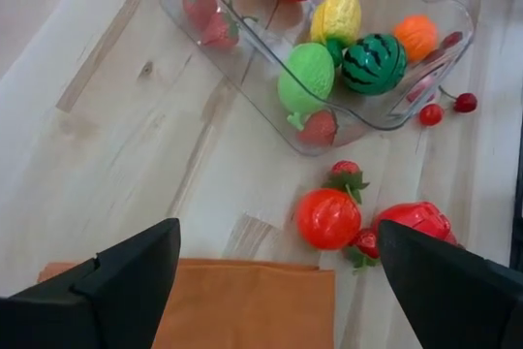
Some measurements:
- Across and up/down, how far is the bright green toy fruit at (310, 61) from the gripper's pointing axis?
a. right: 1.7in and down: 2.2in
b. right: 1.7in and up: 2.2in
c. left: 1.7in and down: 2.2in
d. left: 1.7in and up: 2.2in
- b
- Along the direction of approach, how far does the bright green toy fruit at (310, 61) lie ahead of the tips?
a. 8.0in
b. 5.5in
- a
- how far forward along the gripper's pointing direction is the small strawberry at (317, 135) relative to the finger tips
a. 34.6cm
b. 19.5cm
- b
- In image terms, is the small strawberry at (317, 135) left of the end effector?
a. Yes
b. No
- b
